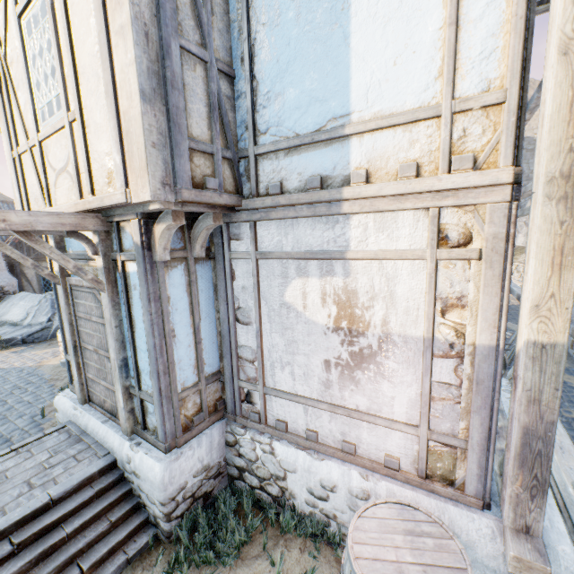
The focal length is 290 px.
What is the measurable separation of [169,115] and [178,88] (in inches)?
11.1

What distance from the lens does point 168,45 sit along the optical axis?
2605 mm

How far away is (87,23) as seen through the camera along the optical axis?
2779mm

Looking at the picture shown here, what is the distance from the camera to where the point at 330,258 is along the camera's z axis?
3.08 m

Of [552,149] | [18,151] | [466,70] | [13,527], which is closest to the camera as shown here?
[552,149]

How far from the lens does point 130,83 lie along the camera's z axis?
2.55m

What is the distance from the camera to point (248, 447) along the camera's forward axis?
3.92 meters

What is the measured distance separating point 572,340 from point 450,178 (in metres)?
12.4

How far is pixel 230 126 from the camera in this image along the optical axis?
10.9 ft

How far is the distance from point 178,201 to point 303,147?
1.42 meters

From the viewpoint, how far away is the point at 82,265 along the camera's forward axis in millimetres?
3904

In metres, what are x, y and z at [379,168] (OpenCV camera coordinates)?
(0.88, -1.13, 2.72)

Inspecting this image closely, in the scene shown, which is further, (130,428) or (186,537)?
(130,428)

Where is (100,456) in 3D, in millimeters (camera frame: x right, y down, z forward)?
(-2566, 2332, 3938)

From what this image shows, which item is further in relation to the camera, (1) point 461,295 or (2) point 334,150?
(2) point 334,150

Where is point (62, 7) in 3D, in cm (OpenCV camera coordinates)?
(-228, -284, 292)

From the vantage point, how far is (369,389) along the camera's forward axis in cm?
314

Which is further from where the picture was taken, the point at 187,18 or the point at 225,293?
the point at 225,293

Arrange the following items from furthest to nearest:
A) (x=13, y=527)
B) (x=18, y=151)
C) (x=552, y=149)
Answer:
(x=18, y=151) → (x=13, y=527) → (x=552, y=149)

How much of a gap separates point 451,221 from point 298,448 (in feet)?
10.3

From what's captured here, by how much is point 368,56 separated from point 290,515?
5.01 metres

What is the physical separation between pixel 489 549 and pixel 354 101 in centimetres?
432

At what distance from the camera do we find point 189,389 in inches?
149
